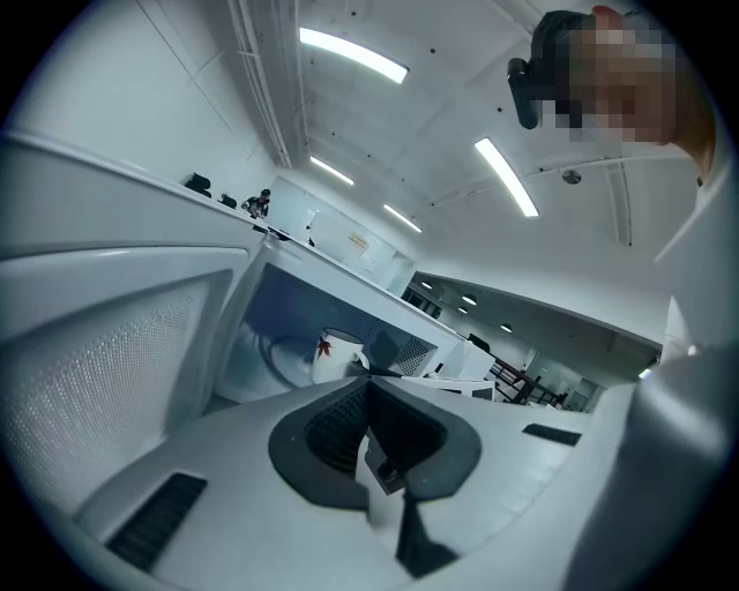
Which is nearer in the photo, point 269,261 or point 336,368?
point 269,261

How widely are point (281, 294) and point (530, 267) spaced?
390.7 cm

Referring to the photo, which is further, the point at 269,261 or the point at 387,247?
the point at 387,247

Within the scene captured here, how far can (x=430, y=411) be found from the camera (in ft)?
0.20

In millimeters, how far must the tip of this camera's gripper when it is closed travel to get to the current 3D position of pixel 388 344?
286

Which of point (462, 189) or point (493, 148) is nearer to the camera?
point (493, 148)

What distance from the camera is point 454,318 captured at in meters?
5.71

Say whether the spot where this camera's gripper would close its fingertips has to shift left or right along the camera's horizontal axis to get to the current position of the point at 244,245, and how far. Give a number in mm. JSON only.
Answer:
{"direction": "left", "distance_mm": 99}

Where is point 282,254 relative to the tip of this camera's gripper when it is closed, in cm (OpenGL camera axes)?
(-9.6, 9.2, -5.7)

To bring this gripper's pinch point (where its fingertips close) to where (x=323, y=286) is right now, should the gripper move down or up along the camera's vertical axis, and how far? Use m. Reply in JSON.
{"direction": "up", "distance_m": 0.059}

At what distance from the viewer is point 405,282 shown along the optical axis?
18.372 feet

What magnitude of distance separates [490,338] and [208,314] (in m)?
7.33

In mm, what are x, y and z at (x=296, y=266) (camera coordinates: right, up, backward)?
(-75, 27, -174)

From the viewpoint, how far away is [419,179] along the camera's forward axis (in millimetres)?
3710

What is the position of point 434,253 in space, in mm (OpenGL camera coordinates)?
(2072, 1211, -5154)

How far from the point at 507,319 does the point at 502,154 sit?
5.60 meters

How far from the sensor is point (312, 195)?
15.948 ft

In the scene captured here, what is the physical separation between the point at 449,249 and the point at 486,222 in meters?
1.28

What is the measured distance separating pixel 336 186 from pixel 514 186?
16.318 feet

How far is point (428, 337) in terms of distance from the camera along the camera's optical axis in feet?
0.84

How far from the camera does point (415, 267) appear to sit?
5625 mm

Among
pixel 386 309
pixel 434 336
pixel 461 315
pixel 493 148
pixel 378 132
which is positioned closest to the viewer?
pixel 386 309

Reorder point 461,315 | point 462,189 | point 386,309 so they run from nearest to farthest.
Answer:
1. point 386,309
2. point 462,189
3. point 461,315

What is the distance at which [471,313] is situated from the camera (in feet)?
18.37

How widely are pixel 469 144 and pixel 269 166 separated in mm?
5014

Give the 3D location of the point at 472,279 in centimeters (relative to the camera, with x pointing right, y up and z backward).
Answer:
(240.4, 28.3, -364.7)

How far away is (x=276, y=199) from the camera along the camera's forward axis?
4.57m
